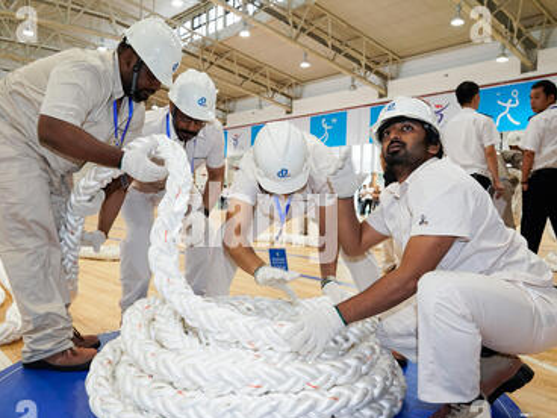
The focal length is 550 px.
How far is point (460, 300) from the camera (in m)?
1.555
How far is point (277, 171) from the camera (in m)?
2.065
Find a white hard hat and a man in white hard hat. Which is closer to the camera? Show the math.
White hard hat: pixel (280, 158), depth ≈ 203.7 cm
Man in white hard hat: pixel (442, 285), depth ≈ 157.6 cm
Depths: 157.6 < 203.7
Answer: man in white hard hat
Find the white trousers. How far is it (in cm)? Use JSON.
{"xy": [28, 238], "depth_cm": 210.9}
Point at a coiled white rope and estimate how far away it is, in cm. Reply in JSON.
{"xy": [232, 364], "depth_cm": 160.3}
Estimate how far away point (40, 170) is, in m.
2.159
